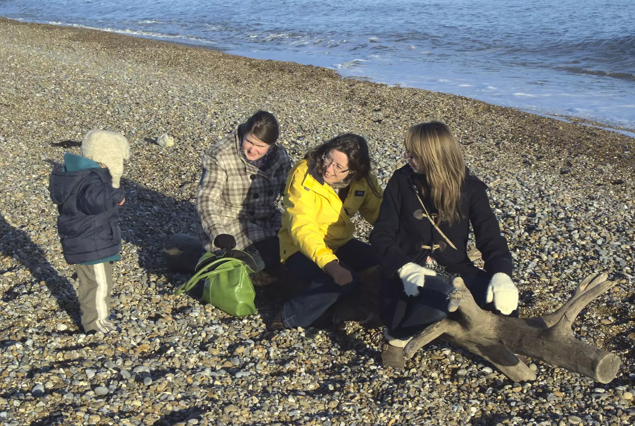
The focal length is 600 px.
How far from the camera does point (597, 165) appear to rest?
1031 cm

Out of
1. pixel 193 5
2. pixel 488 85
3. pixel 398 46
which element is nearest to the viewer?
pixel 488 85

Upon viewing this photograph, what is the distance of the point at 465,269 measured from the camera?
450 centimetres

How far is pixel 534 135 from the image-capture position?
11983 mm

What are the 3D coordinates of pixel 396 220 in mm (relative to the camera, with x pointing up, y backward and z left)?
(-58, -4538, -598)

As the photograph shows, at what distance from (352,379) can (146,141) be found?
703 centimetres

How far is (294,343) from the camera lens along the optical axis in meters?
4.85

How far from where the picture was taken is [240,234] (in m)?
5.47

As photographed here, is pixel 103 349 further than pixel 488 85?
No

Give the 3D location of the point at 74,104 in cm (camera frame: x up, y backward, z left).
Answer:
(217, -1197, 488)

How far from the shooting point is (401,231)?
15.0ft

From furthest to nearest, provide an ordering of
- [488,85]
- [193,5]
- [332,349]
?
[193,5] → [488,85] → [332,349]

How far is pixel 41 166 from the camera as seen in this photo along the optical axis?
839 cm

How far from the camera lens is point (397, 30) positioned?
96.9 ft

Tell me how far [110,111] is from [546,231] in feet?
28.1

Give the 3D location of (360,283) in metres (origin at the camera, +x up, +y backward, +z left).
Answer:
(-0.58, -4.95, -0.36)

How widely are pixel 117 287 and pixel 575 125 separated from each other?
10963 mm

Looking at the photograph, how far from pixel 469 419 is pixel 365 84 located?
43.5 feet

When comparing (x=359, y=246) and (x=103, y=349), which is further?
(x=359, y=246)

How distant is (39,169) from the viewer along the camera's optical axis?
8.28m

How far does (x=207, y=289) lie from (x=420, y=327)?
74.8 inches

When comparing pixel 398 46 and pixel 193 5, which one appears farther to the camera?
pixel 193 5

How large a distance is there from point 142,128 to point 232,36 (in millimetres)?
19589
